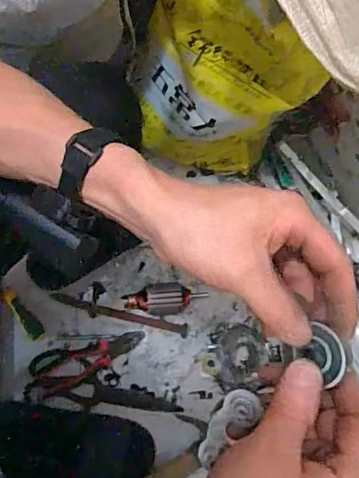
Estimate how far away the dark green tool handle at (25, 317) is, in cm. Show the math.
Opposite edges: (5, 288), (40, 337)
True size parallel to the image plane ≈ 10.6 cm
Size in the image = √((40 - 5)² + (337 - 288)²) = 60 px
Focal length ≈ 470 px
Distance = focal length · true size / size in the image = 470 · 10.6 / 60 = 83.0 cm
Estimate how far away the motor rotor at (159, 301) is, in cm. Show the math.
Opposite edges: (121, 299), (209, 295)
True size parallel to the image plane ≈ 15.2 cm
Size in the image = √((209 - 121)² + (299 - 295)²) = 88 px
Distance = focal length · true size / size in the image = 470 · 15.2 / 88 = 81.2 cm
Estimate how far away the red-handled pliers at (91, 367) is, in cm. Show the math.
Opposite edges: (27, 384), (138, 344)
True size parallel to the image plane ≈ 20.3 cm
Size in the image = √((138 - 27)² + (384 - 344)²) = 118 px
Distance = focal length · true size / size in the image = 470 · 20.3 / 118 = 80.9 cm
